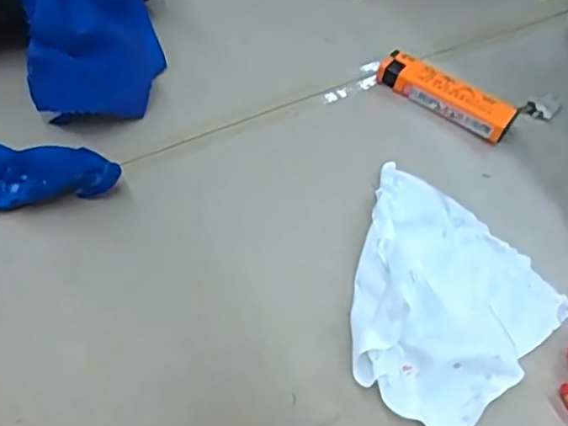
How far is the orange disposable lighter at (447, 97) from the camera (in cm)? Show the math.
Endpoints: (379, 63), (510, 126)
True span ~ 8.4 cm
Apparent span = sqrt((510 - 379)**2 + (126 - 63)**2) = 145 px
Focal length ~ 660 px
Depth = focal length * true span / apparent span = 660 * 8.4 / 145 = 38.2 cm
